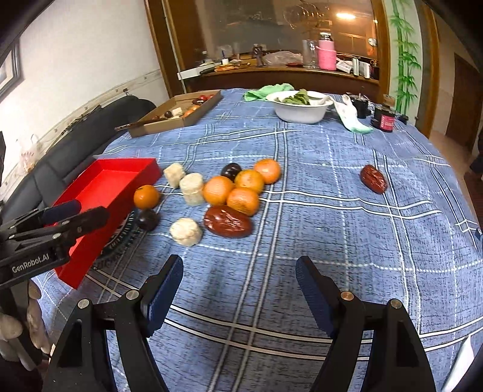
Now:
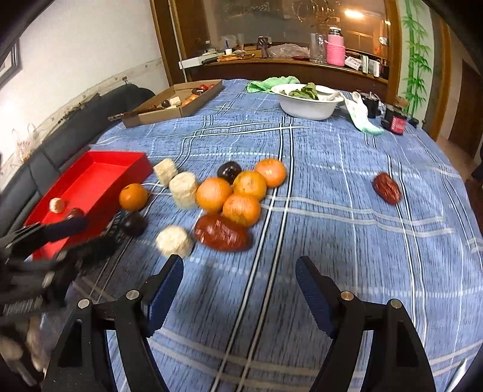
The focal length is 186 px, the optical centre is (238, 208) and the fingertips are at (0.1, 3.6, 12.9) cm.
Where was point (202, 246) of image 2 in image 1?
[211, 232]
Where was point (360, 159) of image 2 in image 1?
[348, 155]
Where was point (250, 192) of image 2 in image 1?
[249, 187]
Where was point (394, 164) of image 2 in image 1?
[379, 157]
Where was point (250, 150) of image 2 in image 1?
[249, 153]
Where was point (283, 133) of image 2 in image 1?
[278, 137]
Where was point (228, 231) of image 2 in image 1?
[232, 219]
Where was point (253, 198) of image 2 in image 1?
[253, 192]
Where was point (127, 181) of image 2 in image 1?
[139, 184]
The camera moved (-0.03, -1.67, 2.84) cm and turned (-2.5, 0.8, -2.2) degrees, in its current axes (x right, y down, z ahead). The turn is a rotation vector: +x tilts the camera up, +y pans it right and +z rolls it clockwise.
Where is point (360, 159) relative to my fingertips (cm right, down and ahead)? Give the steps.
In image 1: (348, 155)
Lens distortion: too large to triangulate
Estimated depth ~ 20.2 cm
Right of the camera ~ 16.3 cm
Down from the camera ~ -6.5 cm
Offset = (right, down, depth) - fingertips = (16.3, -6.5, 20.2) - (0.1, 3.6, 12.9) = (16.2, -10.1, 7.3) cm
Between the fingers? no
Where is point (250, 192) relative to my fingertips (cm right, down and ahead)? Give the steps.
In image 1: (249, 187)
Lens distortion: small
Without the rotation = (249, 187) rotated by (2.5, -0.8, 2.2) degrees = (247, 179)
Shift in y = 179 - 192 = -13 px
Pixels from centre = 179 - 208 = -29 px
Depth = (focal length * move down - pixels from centre * move ahead) / shift = (186 * (-1.67) - (-29) * 2.84) / (-13) = (-310.62 - (-82.36)) / (-13) = -228.26 / (-13) = 17.6 cm
Right of the camera = (x - centre x) * depth / focal length = (250 - 238) * 17.6 / 186 = 1.1 cm
Down from the camera = (y - centre y) * depth / focal length = (192 - 208) * 17.6 / 186 = -1.5 cm
Offset = (right, down, depth) - fingertips = (1.1, -1.5, 17.6) - (0.1, 3.6, 12.9) = (1.0, -5.1, 4.7) cm
Between the fingers? no
